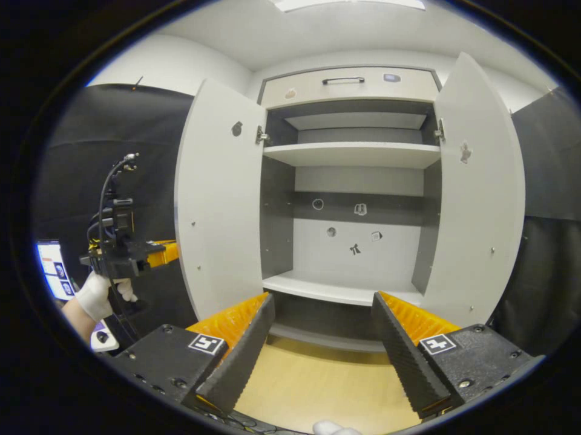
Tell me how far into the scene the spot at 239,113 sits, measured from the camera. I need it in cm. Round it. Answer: 40 centimetres
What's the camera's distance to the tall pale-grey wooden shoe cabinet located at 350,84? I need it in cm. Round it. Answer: 40 centimetres
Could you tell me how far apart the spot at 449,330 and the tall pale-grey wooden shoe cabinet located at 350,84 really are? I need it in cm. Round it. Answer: 60 centimetres
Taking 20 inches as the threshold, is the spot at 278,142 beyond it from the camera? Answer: Yes
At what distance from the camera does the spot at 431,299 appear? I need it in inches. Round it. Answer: 13 inches
